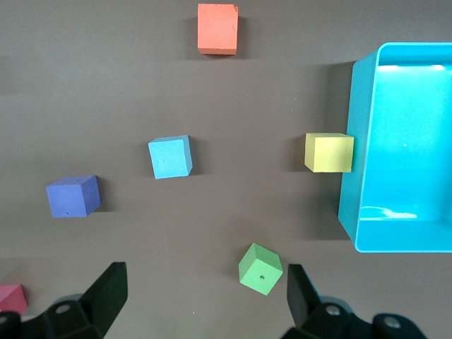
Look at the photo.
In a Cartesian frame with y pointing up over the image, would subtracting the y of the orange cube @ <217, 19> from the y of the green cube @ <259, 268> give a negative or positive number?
negative
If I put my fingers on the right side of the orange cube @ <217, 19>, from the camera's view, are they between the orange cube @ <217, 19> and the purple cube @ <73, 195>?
no
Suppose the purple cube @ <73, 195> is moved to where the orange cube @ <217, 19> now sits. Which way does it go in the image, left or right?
right
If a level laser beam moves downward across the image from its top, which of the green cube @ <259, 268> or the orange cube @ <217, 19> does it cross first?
the orange cube
